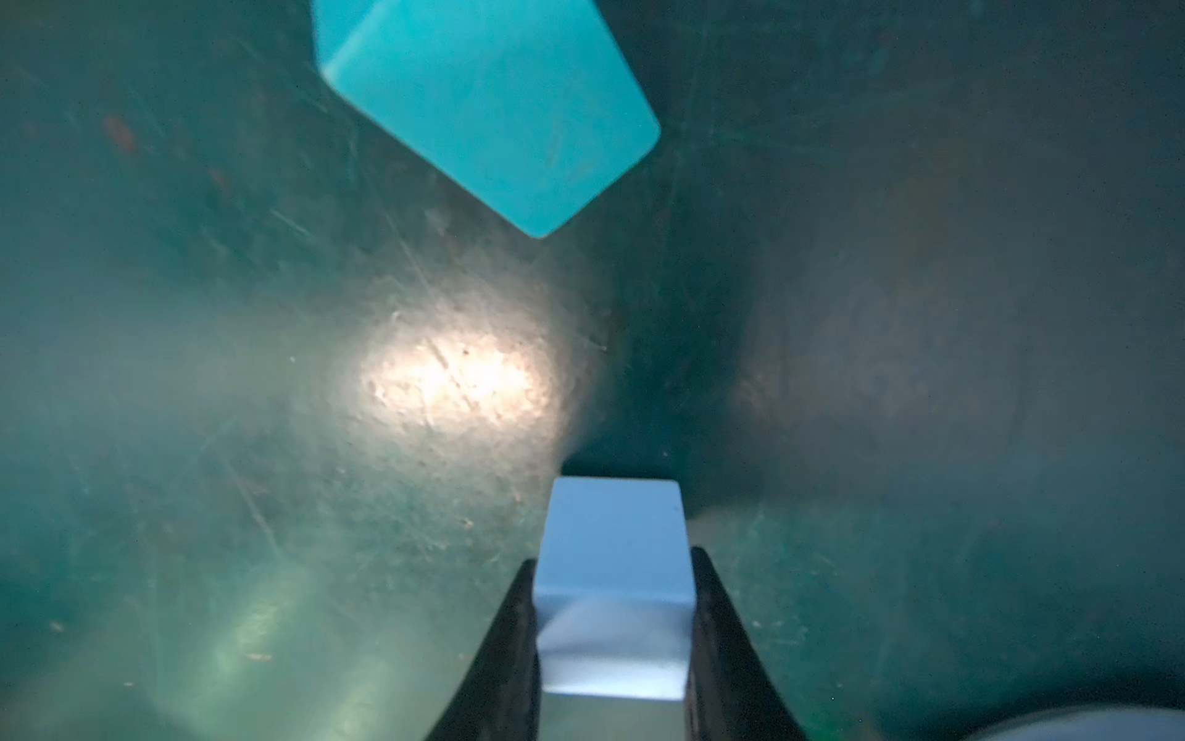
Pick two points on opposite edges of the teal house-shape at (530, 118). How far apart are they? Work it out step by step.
Physical size: about 4.3 cm
Opposite edges: (369, 118), (657, 118)
Size in pixels = 657 - 369 = 288 px
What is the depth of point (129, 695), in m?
0.168
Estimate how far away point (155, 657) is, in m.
0.155
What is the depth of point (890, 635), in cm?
11.6
